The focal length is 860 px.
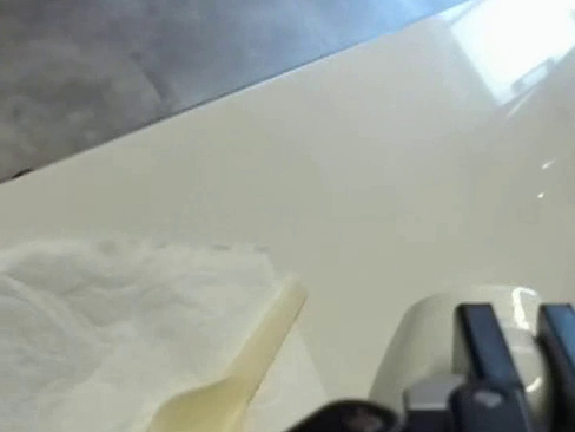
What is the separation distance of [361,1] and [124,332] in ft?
8.054

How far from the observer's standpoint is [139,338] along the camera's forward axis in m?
0.304

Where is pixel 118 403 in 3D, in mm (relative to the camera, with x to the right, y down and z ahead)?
(-54, 60, 282)

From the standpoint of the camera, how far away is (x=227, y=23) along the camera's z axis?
1.991 m

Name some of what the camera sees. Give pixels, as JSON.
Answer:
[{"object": "teacup", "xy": [423, 347]}]

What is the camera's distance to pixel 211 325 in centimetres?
33.3

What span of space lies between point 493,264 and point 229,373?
0.309 metres

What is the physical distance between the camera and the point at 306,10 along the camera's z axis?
7.644ft

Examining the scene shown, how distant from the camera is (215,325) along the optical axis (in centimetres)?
33.4

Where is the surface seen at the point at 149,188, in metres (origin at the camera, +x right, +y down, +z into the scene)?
(-0.054, -0.011, 0.352)

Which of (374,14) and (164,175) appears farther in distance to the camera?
(374,14)

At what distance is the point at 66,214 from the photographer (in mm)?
311

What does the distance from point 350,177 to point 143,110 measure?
46.22 inches

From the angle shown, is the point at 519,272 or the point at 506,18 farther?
the point at 506,18

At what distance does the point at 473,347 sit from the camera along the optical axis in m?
0.146

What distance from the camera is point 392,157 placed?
546 millimetres

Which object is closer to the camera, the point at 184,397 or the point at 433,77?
the point at 184,397

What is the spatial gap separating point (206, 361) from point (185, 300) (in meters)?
0.026
